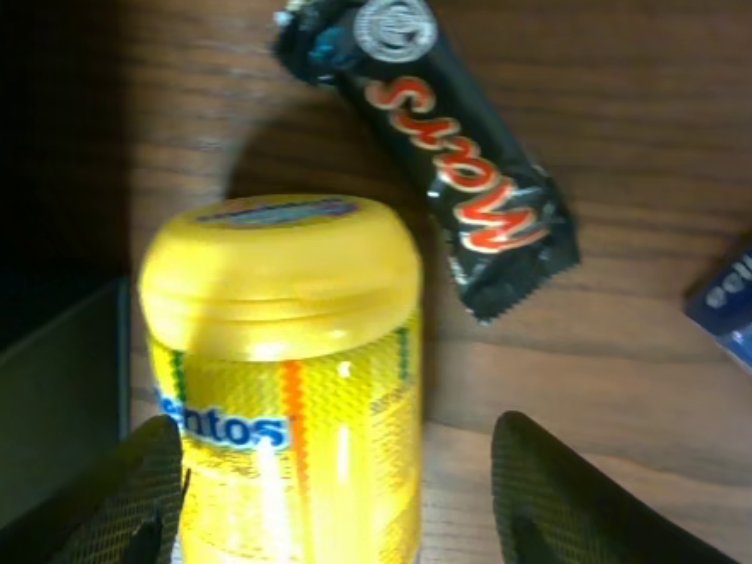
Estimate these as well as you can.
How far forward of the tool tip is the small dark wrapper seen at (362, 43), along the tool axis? Around 0.052 m
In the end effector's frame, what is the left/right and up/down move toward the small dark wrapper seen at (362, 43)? Right by 0.007 m and up by 0.063 m
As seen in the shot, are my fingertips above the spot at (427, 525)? Yep
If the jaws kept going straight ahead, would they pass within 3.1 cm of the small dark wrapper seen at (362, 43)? Nope
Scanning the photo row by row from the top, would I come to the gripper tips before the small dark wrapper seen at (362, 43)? Nope
